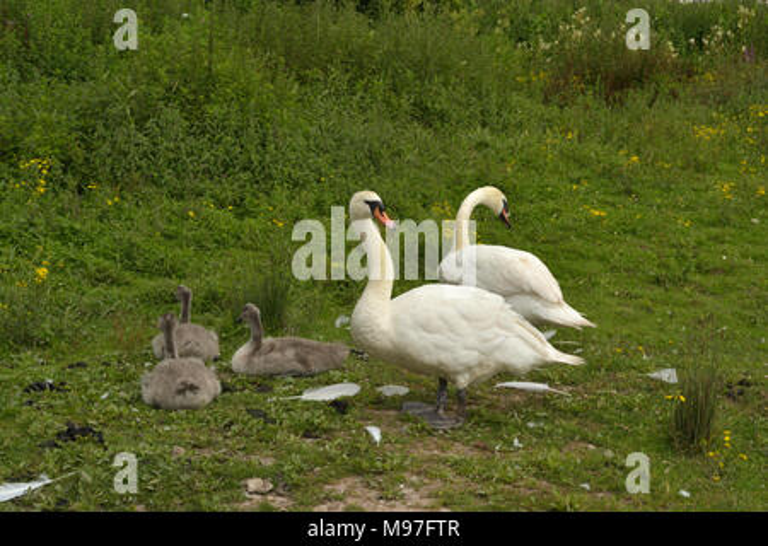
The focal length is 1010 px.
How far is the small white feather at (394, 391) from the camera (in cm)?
857.8
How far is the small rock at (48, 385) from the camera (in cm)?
815.6
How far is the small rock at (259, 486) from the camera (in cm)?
641.0
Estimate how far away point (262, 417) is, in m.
7.67
